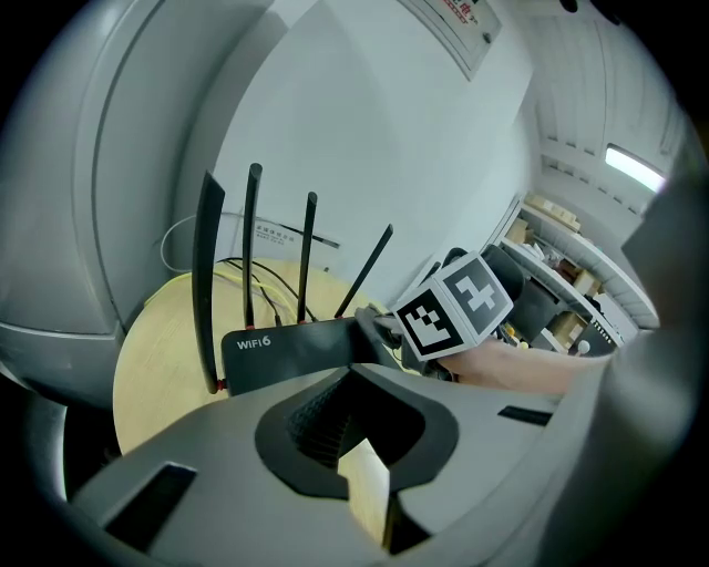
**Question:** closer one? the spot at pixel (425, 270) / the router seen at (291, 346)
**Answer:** I'd say the router seen at (291, 346).

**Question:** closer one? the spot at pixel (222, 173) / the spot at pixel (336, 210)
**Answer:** I'd say the spot at pixel (222, 173).

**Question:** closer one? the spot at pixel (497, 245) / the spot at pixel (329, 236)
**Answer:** I'd say the spot at pixel (329, 236).

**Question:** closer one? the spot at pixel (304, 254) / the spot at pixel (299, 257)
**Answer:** I'd say the spot at pixel (304, 254).

